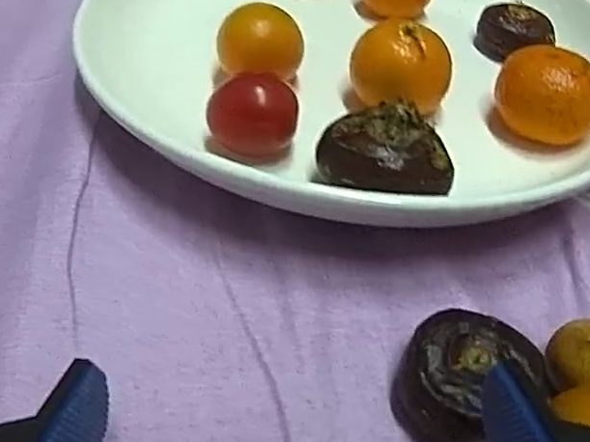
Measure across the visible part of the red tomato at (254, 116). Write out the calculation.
Physical size ≈ 3.1 cm
Opposite edges: (207, 116), (297, 116)
Size in the image = 297 - 207 = 90 px
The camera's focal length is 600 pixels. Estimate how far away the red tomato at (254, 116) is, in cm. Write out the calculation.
Depth = focal length * physical size / size in the image = 600 * 3.1 / 90 = 20.7 cm
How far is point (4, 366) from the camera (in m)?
0.156
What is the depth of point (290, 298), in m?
0.181
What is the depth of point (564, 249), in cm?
19.9
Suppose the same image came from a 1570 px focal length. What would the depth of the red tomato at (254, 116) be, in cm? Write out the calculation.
Depth = focal length * physical size / size in the image = 1570 * 3.1 / 90 = 54.1 cm
